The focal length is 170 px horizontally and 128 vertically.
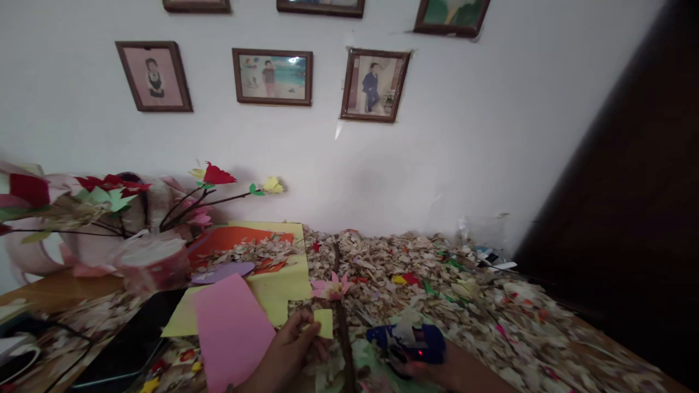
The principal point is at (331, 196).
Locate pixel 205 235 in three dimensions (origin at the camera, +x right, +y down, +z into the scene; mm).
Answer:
(-408, 170, 562)

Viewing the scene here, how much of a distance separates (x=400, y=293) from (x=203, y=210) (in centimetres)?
60.0

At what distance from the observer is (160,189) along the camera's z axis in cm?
44.5

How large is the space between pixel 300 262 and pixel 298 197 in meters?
0.267

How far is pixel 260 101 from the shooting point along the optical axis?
475 mm

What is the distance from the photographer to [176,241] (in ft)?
1.208

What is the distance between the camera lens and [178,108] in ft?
1.531

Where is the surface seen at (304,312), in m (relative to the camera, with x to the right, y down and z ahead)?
(-0.045, 0.250, 0.282)

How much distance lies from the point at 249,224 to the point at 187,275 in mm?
239

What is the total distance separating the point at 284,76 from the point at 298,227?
1.871 feet

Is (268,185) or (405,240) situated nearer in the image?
(268,185)

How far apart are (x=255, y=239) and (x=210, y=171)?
0.301m

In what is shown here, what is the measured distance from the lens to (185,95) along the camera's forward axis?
18.00 inches

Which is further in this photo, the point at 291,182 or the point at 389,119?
the point at 291,182

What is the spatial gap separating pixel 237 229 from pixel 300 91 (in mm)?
590

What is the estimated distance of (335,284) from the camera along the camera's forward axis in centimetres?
38.5

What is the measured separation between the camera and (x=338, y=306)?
1.141 ft

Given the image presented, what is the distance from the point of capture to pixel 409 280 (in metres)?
0.437

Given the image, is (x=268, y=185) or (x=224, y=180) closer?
(x=224, y=180)

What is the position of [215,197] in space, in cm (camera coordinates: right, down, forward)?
(-38.9, 0.7, 58.2)

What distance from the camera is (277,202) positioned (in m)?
0.598
